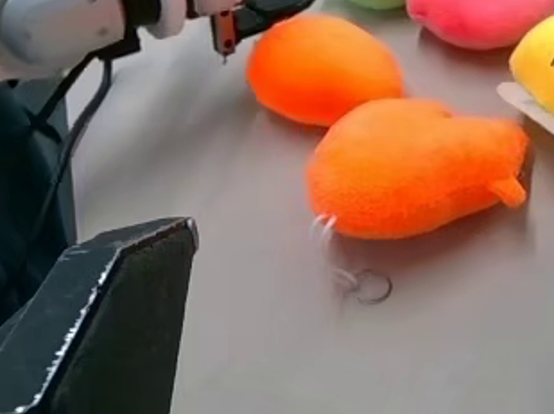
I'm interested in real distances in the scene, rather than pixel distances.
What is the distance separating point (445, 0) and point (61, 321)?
38.3 cm

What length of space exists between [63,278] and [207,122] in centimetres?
38.8

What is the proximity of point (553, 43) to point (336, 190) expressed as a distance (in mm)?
133

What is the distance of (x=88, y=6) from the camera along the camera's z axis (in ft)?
1.20

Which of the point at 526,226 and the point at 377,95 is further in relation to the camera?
the point at 377,95

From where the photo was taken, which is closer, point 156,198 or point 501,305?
point 501,305

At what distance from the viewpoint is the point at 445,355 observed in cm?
27.0

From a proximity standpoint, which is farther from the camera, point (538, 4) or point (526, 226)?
point (538, 4)

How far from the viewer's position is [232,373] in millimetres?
295

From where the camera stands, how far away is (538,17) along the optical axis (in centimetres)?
39.8

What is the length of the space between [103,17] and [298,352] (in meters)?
0.20

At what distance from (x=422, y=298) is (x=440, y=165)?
5.7cm

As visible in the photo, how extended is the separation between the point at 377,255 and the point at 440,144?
0.191 feet

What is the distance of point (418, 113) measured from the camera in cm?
32.0

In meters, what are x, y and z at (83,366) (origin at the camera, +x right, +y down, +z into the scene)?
(-0.017, 0.014, 0.065)

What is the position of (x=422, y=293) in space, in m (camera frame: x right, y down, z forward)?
(0.062, 0.037, 0.297)

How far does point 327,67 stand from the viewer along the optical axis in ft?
1.27

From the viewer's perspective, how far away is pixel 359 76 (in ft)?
1.25

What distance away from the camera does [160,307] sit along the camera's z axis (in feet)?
0.28

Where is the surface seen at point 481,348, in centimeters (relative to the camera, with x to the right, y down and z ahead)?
(8.0, 5.5, 26.8)

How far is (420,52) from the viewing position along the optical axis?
0.44 meters
